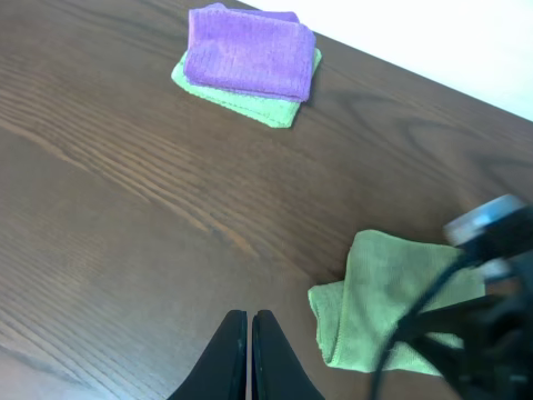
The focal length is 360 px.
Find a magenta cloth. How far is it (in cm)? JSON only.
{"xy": [251, 48], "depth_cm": 43.8}
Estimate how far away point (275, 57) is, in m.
0.435
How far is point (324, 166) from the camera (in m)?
0.443
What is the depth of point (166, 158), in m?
0.432
